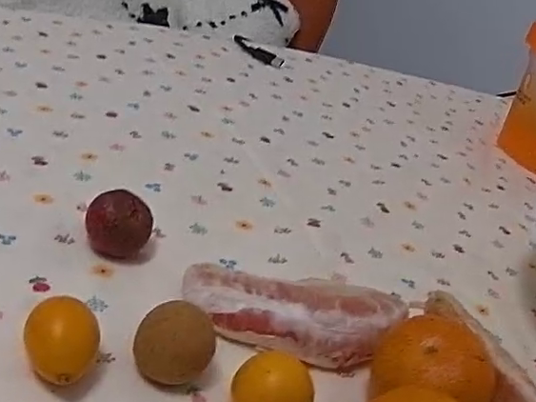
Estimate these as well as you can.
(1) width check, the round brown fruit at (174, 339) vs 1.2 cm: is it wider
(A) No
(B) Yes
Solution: B
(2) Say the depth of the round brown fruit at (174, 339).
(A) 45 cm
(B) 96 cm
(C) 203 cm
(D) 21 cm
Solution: D
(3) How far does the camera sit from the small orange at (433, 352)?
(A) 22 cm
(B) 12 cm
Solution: A
